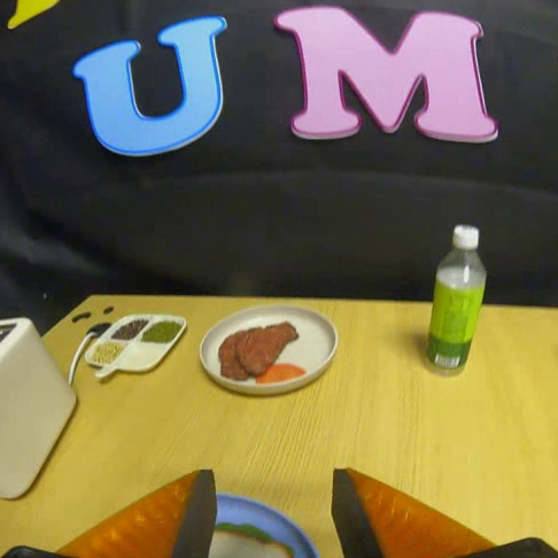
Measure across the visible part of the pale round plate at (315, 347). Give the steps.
Actual size: about 20.0 cm
Edge pixels: (200, 349), (335, 349)
Size in the image = 335 - 200 = 135 px
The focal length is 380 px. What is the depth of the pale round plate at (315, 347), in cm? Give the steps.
Depth = focal length * actual size / size in the image = 380 * 20.0 / 135 = 56.3 cm
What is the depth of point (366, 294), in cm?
70.2
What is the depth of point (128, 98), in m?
0.534
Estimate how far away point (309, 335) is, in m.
0.572
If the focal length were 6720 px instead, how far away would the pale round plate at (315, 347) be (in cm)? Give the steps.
Depth = focal length * actual size / size in the image = 6720 * 20.0 / 135 = 995.6 cm
